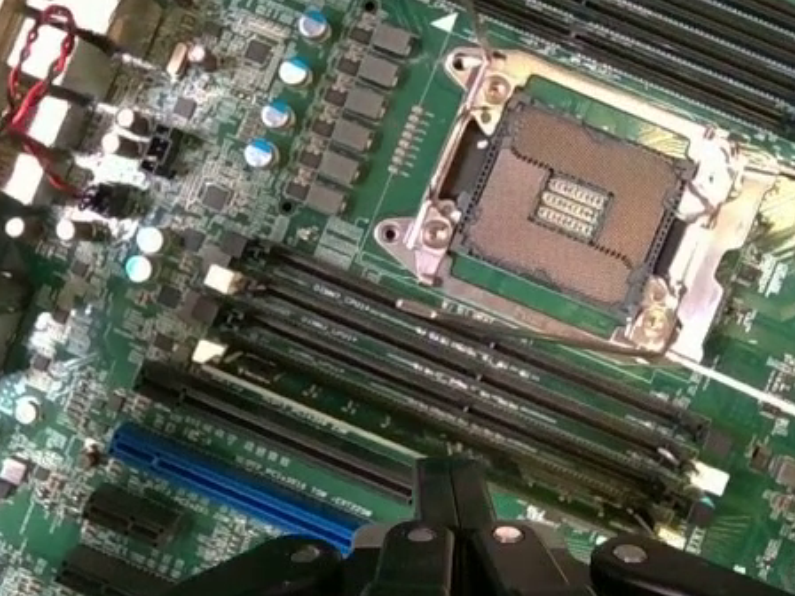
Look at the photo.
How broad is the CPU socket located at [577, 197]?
approx. 2.3 in
